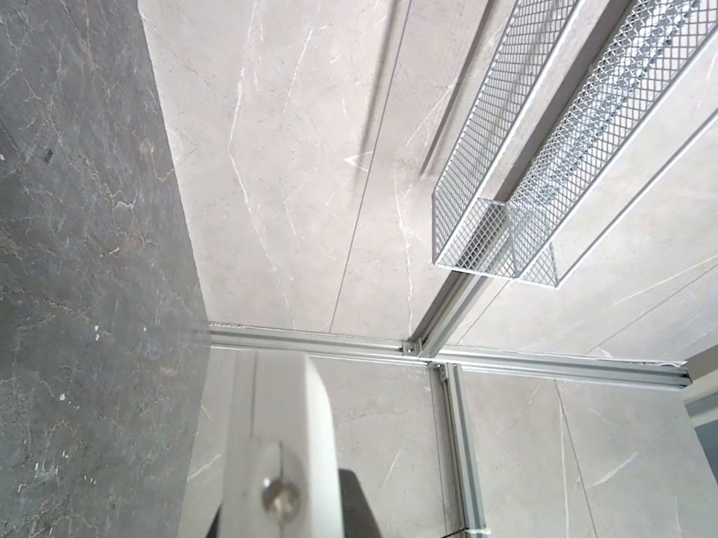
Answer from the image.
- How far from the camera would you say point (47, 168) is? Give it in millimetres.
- 218 millimetres
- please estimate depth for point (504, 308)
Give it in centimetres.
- 79.2 centimetres
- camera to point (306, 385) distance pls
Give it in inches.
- 3.0 inches
